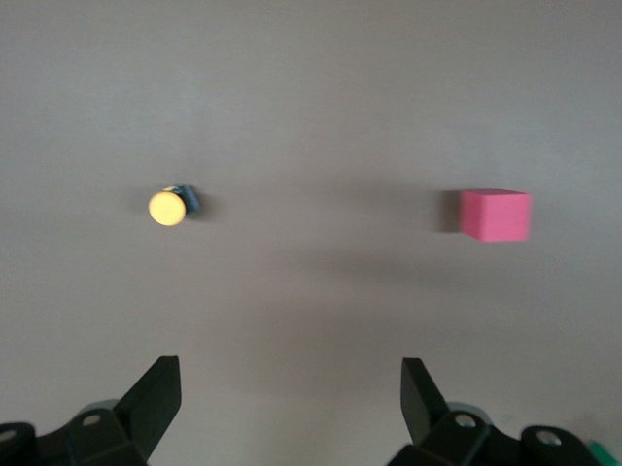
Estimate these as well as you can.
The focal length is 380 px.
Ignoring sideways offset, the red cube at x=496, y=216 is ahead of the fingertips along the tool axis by 31.2 cm.
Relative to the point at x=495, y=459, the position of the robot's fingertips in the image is higher.
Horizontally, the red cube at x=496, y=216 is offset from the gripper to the right.
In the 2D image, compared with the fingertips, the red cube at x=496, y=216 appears higher.
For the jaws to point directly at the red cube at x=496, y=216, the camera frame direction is up.
